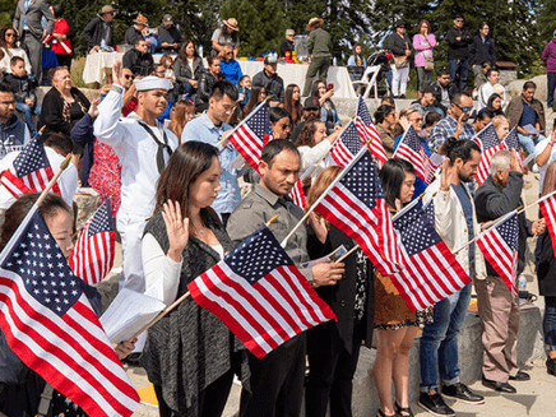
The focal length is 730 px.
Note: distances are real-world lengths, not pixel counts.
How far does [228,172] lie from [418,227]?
2.11m

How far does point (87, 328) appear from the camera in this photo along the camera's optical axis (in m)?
2.98

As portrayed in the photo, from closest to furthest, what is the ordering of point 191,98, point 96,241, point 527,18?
point 96,241, point 191,98, point 527,18

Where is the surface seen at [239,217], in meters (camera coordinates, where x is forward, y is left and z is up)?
(4.44, 0.24, -0.05)

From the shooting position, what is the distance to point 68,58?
1566 cm

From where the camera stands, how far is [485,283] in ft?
22.4

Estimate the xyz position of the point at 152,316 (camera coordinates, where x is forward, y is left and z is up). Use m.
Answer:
(3.23, 0.55, -0.47)

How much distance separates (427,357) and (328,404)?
1.22 meters

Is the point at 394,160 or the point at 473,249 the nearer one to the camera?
the point at 394,160

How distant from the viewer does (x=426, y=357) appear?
6.27 m

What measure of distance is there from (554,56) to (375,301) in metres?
14.2

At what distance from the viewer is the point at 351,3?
138ft

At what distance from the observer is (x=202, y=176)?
12.1 feet

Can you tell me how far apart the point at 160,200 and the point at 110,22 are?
45.7 ft

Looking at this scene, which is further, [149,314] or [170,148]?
[170,148]

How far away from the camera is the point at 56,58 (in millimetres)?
15233

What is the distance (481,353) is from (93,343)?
509 centimetres

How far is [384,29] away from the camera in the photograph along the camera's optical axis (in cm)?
4082

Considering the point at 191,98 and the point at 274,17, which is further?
the point at 274,17

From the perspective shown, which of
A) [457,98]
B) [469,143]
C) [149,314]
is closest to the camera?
[149,314]

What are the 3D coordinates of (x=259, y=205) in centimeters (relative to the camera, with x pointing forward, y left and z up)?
(447, 11, 2)

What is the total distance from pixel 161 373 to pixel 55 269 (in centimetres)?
98

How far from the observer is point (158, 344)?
371 centimetres
